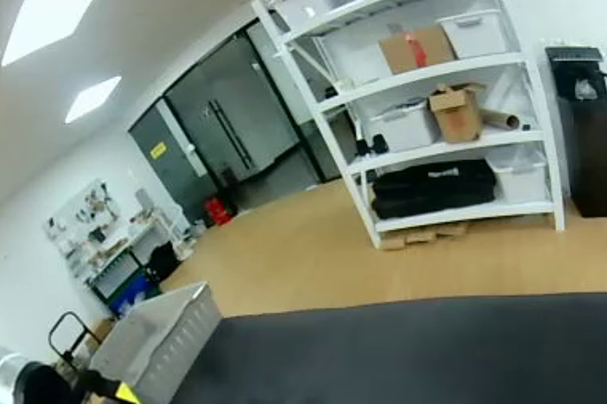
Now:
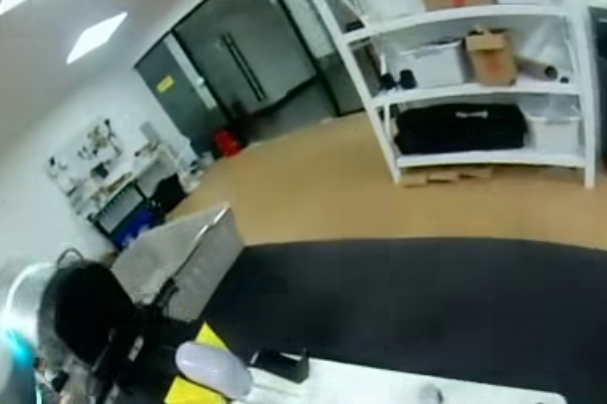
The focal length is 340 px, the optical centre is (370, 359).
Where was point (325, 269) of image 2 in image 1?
[282, 338]
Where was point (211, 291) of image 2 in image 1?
[193, 359]
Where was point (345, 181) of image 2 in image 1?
[329, 248]
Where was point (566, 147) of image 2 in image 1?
[534, 194]
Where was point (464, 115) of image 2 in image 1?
[436, 175]
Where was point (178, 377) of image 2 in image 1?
moved
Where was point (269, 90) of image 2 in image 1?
[255, 157]
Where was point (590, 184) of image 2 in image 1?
[560, 227]
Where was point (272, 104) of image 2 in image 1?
[259, 172]
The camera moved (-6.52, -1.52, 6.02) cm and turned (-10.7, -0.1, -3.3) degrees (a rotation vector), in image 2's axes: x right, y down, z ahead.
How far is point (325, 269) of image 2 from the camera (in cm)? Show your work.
Same point in image 1: (282, 338)
Lens distortion: small
Corrected for the turn = (282, 338) rotated by (10.7, 0.1, 3.3) degrees = (283, 268)
Disparity in x = 283 - 325 = -42 px
Pixels from centre = 283 - 370 = -87 px
Depth = (focal length × move right - pixels from centre × move ahead) / disparity = (340 × (-6.52) - (-87) × 6.02) / (-42) = (-2216.8 - (-523.74)) / (-42) = -1693.06 / (-42) = 40.3 cm
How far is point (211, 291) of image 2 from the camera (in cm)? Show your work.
Same point in image 1: (193, 359)
Lens distortion: too large to triangulate
Depth ≈ 46.6 cm
